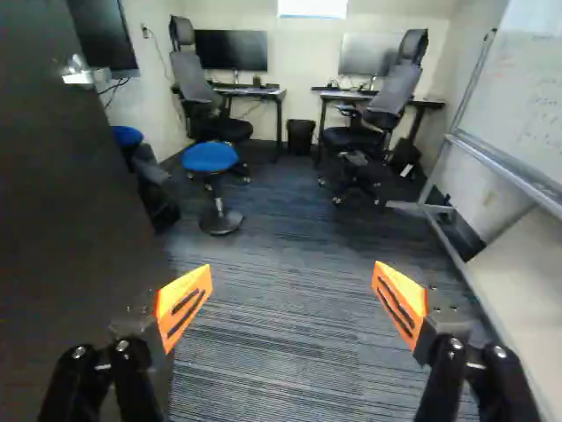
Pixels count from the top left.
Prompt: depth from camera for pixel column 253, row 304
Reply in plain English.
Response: The camera is separated from pixel column 253, row 304 by 42.5 inches.

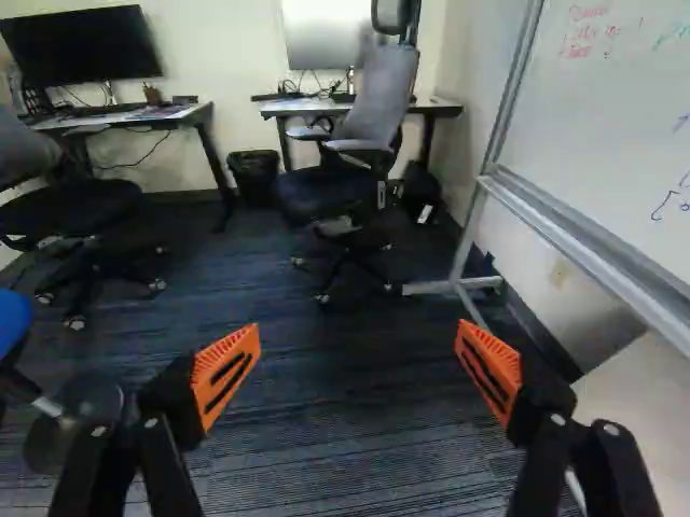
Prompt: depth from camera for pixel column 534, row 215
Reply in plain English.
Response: The camera is separated from pixel column 534, row 215 by 28.1 inches.

